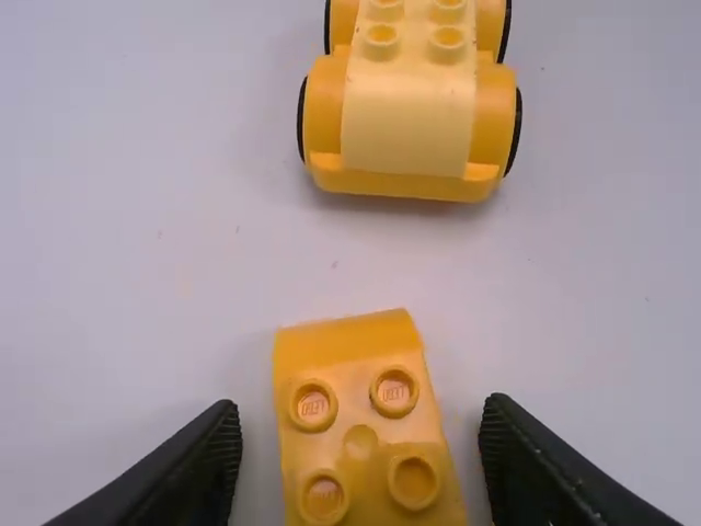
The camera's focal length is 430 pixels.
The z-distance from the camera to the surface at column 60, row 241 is 0.13 metres.
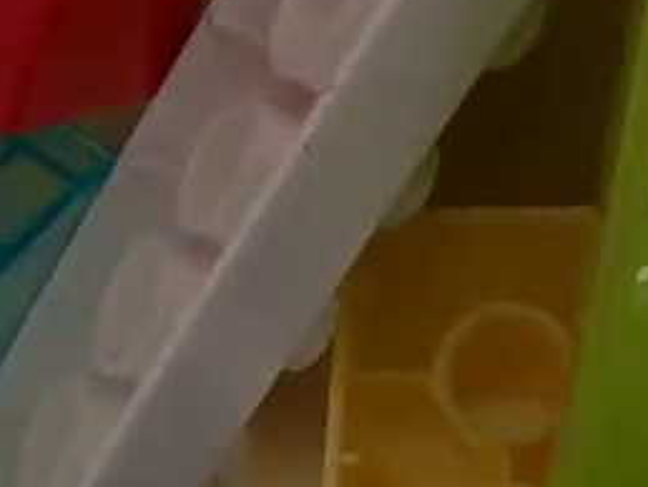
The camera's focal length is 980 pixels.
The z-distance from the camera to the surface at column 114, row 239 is 0.09 metres.
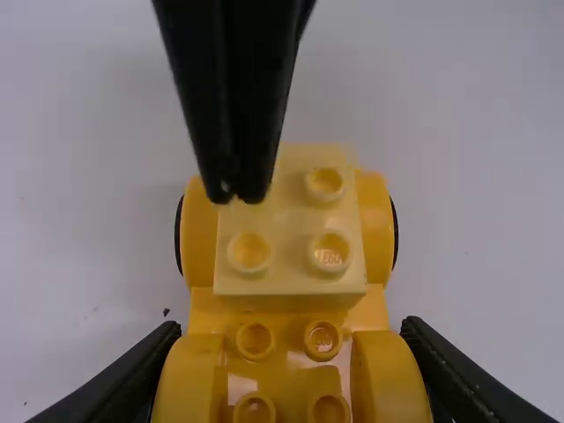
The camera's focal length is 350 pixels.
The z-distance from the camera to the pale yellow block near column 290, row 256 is 0.07 metres.
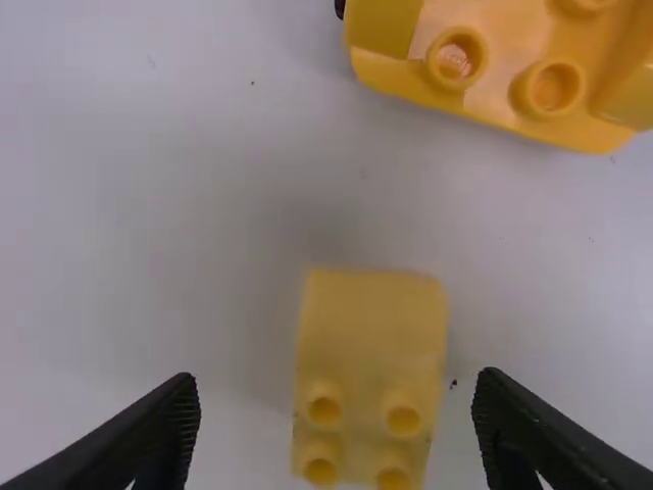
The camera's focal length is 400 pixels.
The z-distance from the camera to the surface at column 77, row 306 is 0.11 metres.
